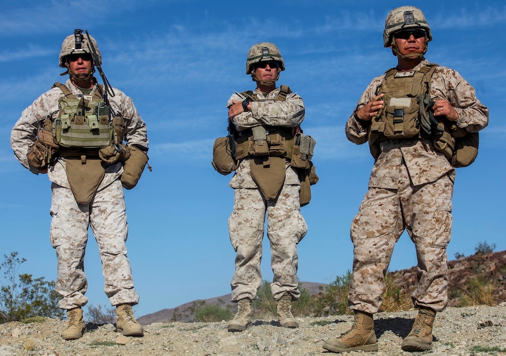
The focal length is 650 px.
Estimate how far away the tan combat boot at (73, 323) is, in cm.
724.2
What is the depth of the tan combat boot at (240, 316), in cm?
730.5
